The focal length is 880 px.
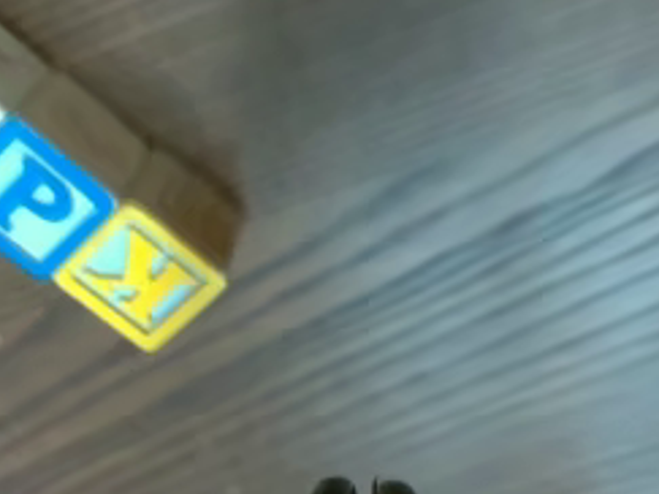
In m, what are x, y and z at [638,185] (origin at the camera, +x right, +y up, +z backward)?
(0.077, 0.015, -0.216)

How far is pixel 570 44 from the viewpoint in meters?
0.199

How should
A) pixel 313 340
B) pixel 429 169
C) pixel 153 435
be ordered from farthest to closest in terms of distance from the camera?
1. pixel 153 435
2. pixel 313 340
3. pixel 429 169

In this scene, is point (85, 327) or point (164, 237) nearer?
point (164, 237)

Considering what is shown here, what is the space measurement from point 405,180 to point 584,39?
2.14 inches

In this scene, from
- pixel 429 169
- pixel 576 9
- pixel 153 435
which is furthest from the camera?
pixel 153 435

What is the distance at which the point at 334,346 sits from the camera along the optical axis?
24.7 cm

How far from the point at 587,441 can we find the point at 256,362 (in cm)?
10.0

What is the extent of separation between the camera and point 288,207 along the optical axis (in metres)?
0.225

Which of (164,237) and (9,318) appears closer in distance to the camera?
(164,237)

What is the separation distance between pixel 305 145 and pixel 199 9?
4.1cm

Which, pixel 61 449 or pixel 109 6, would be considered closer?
pixel 109 6

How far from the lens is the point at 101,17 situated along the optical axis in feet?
0.664

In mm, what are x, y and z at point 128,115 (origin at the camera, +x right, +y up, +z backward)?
(-49, 32, -215)

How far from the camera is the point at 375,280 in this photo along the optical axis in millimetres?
235

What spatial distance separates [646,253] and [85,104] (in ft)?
0.476

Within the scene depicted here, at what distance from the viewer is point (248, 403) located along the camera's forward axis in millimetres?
259

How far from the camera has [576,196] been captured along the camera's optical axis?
0.717 ft

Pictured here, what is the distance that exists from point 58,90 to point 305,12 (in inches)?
2.34

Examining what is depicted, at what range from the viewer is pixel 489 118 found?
0.686 ft

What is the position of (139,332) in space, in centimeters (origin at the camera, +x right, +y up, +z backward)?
(-4.4, -2.0, -21.0)

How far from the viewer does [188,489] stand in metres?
0.279

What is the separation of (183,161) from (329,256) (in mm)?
45
